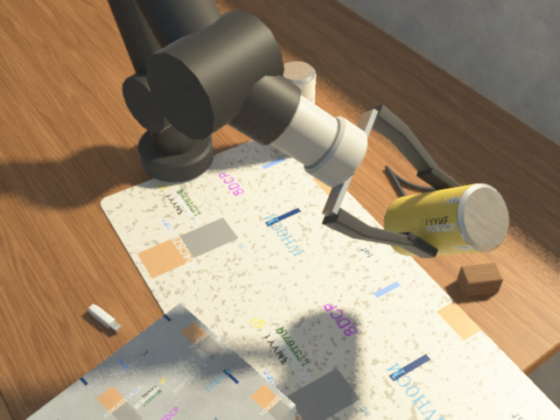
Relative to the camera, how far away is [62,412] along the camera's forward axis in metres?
0.63

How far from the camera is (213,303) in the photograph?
80.5 centimetres

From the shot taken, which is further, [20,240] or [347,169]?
[20,240]

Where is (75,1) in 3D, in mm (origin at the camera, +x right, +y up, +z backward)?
(-400, 409, -1306)

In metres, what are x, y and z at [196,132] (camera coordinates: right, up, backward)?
(-0.072, 0.066, -0.571)

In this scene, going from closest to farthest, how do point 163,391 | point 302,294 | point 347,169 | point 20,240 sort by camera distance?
1. point 347,169
2. point 163,391
3. point 302,294
4. point 20,240

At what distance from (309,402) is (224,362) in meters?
0.11

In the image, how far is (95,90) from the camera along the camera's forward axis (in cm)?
110.4

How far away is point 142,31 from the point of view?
819 millimetres

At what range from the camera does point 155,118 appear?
86.9 cm

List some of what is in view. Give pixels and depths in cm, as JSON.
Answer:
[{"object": "can", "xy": [451, 219], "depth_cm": 62.8}, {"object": "plug", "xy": [104, 318], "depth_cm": 77.9}]

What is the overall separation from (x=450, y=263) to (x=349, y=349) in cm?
18.8

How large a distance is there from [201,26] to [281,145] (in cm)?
12.4

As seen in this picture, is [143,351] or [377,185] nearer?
[143,351]

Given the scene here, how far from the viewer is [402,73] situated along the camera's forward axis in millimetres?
1139

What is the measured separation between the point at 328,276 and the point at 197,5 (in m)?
0.39

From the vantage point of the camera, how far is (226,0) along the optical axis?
1.31m

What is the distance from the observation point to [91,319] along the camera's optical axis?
79.0 centimetres
